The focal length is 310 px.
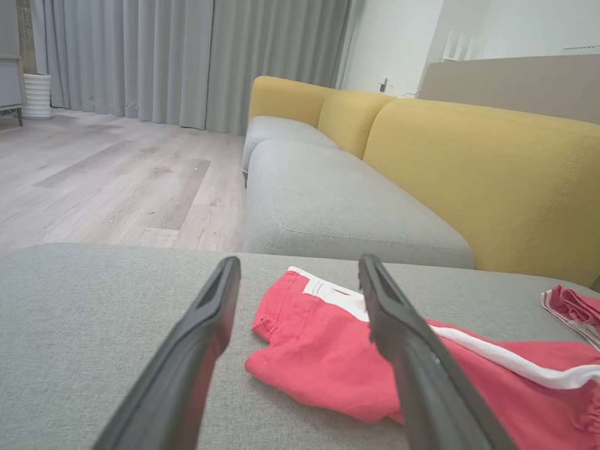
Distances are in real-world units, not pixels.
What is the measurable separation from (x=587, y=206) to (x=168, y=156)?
230.9 cm

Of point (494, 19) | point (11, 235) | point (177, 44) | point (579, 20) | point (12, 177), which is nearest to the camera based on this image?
point (11, 235)

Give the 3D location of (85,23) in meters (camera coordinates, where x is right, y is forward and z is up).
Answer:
(-2.131, 2.996, 2.014)

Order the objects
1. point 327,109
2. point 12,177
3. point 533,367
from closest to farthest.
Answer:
point 533,367, point 12,177, point 327,109

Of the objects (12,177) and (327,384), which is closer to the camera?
(327,384)

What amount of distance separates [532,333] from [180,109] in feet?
12.419

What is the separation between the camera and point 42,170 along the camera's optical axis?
156.8 centimetres

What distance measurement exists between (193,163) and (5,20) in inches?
80.86

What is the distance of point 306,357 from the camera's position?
264 millimetres

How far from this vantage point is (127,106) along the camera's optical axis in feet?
11.083

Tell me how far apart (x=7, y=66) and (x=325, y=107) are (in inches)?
93.25

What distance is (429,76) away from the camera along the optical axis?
1.758 meters

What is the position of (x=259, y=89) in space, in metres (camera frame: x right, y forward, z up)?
(-0.356, 2.746, 1.198)

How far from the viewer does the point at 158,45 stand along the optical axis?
3180 millimetres

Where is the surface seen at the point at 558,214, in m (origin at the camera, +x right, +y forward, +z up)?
(0.579, 0.673, 0.025)

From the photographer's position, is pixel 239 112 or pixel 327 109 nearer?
pixel 327 109

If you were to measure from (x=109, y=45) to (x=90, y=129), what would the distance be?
112.1 centimetres

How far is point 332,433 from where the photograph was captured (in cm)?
22.5

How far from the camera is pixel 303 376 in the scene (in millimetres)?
245

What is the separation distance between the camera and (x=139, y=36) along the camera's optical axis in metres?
3.116

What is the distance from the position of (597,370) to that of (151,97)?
3962 mm

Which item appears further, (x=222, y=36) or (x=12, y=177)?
(x=222, y=36)

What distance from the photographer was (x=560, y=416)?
220 millimetres
